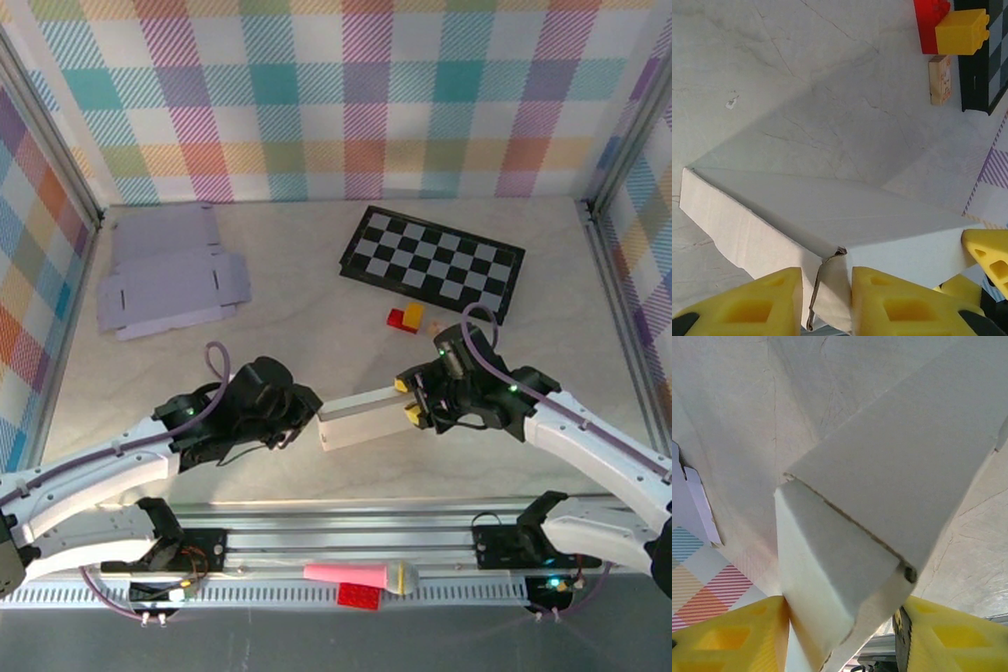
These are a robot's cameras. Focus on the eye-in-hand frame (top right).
Q: how far are the fingertips from the small wooden block at [939, 78]? In centimeters, please. Round it. Number only.

33

